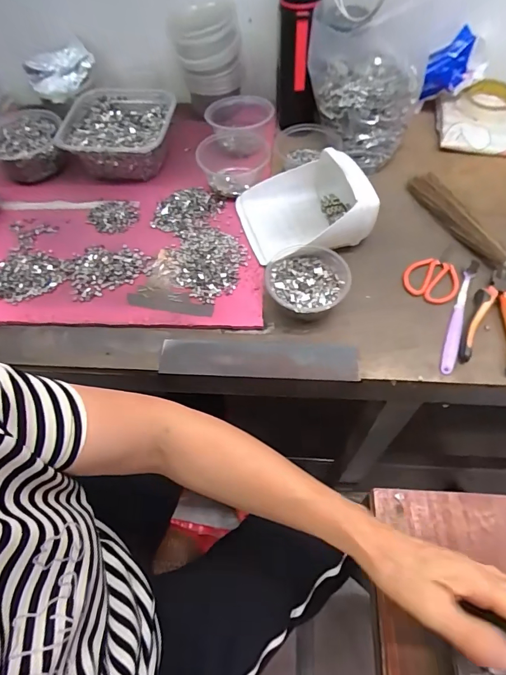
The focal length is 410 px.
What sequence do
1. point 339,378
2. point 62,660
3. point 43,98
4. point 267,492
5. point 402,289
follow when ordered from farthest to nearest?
point 43,98
point 402,289
point 339,378
point 267,492
point 62,660

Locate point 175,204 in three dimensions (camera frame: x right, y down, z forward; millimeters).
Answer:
(-121, -207, 642)

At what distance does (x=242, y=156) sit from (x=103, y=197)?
243 millimetres

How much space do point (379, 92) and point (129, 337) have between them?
1.673 feet

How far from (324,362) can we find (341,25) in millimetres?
476

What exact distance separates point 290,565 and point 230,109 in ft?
2.41

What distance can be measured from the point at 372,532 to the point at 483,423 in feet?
3.25

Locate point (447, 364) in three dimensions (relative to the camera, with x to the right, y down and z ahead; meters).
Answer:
(0.236, 0.033, 0.500)

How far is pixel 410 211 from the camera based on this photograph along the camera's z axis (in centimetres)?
63.4

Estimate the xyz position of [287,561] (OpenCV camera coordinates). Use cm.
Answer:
(4.7, 30.6, 56.3)

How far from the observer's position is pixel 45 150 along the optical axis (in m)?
0.66

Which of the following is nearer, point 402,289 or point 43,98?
point 402,289

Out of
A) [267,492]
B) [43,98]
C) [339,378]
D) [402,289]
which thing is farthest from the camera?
[43,98]

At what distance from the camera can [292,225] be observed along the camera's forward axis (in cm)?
60.0

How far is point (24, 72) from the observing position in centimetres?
75.7

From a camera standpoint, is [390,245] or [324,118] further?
[324,118]

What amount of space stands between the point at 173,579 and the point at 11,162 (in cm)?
68.4

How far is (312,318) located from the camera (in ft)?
1.80

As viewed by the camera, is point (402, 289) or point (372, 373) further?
point (402, 289)

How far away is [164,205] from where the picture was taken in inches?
25.37

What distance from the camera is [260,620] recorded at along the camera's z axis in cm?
52.5

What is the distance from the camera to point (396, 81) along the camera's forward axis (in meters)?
0.60

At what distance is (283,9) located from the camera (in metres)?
0.62
